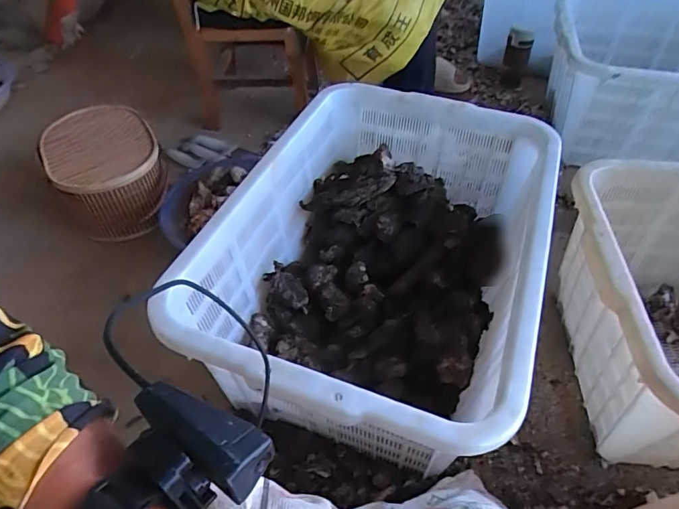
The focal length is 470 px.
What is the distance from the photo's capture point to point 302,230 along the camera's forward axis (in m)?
0.894

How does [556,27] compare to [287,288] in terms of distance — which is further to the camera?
[556,27]

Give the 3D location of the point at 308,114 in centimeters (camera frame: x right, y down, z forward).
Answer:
(-5.4, -24.9, 84.7)

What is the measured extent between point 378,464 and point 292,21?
0.859 m

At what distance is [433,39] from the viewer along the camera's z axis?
148.0cm

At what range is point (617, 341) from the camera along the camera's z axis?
63.6 centimetres

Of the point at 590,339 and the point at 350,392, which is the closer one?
the point at 350,392

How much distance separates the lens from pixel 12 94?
1.375 m

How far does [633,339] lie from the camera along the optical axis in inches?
21.57

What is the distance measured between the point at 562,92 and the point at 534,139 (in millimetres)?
447

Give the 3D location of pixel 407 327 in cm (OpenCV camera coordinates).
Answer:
(10.5, 11.2, 72.6)

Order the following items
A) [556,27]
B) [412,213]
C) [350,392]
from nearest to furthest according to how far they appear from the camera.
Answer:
[350,392] < [412,213] < [556,27]

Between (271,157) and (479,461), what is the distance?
1.870 ft

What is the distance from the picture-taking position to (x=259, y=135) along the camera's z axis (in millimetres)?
1264

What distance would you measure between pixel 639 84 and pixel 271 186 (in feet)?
2.703

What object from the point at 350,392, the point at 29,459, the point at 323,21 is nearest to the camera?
the point at 29,459

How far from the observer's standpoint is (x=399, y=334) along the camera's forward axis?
2.375ft

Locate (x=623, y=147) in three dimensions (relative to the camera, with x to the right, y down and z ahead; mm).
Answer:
(690, -261, 1121)

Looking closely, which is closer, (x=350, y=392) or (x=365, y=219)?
(x=350, y=392)

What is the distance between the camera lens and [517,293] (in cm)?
64.2

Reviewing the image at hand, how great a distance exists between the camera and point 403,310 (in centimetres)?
75.9

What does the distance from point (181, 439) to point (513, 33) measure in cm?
143.5

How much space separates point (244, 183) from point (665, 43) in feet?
4.201
